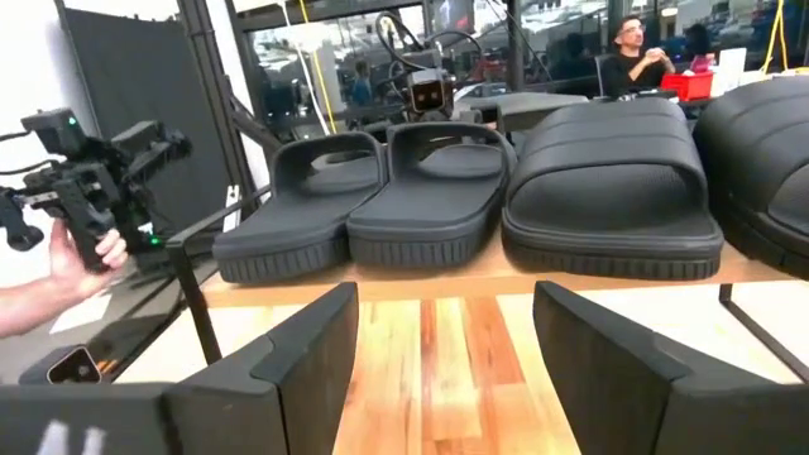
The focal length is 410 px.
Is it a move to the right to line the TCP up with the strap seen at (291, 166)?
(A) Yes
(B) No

(B)

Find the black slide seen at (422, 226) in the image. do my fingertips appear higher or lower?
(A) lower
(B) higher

(A)

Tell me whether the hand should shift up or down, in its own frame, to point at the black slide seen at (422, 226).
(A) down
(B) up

(A)

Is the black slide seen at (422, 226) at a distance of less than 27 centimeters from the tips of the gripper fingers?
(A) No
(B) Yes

(B)

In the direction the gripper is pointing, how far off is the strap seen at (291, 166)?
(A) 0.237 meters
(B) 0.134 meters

(A)

